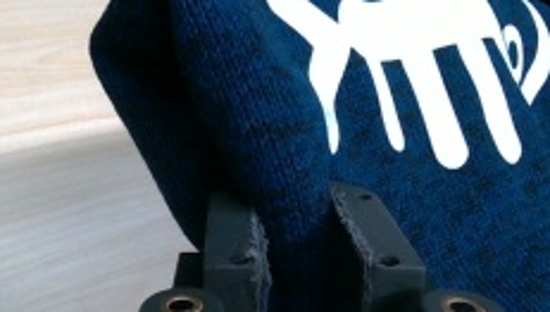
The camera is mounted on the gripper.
Can you tell how far pixel (479,77) is from the camera in cm?
17.0 centimeters from the camera.
Can you tell how far pixel (370,15) is from the camera in cm?
13.8 centimeters from the camera.
Can you tell how far pixel (370,263) is from the camera in cm?
7.6 centimeters from the camera.
Can you tell how far pixel (67,13) is from the camera in cm?
36.9 centimeters from the camera.
Can you tell how far pixel (379,65) is from the camera in cm?
13.7 centimeters from the camera.
Can you tell how far pixel (325,10) is from the camera in cm?
12.6 centimeters from the camera.
